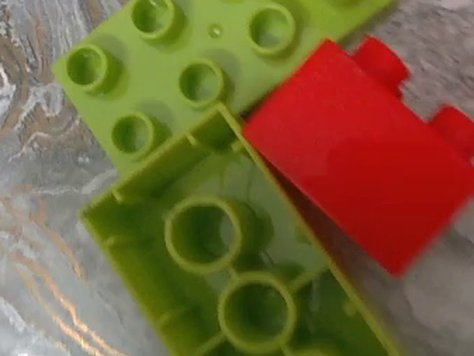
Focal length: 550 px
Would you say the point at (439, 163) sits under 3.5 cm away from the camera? No
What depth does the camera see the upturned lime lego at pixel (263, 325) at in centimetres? It's about 9.6 cm away.
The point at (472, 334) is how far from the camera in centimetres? It's roughly 10.1 cm from the lens.
